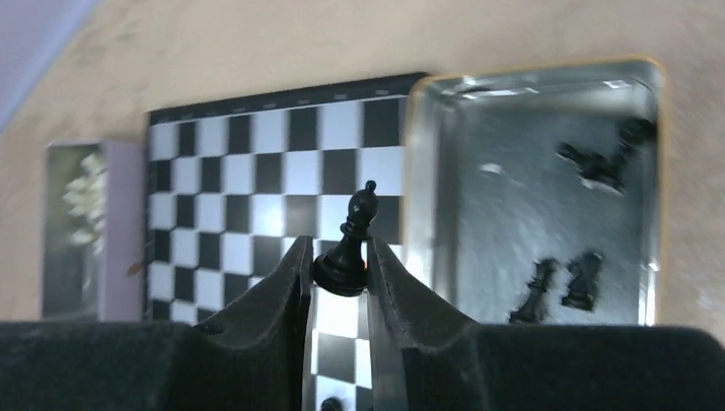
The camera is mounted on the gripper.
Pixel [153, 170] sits 401 mm from the camera.
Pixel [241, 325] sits 74 mm from the camera.
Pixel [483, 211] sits 270 mm from the camera.
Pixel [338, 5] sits 322 mm from the camera.
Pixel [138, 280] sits 411 mm from the camera.
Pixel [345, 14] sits 320 mm from the camera.
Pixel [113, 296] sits 390 mm from the camera.
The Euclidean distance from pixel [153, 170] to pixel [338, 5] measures 225 mm.
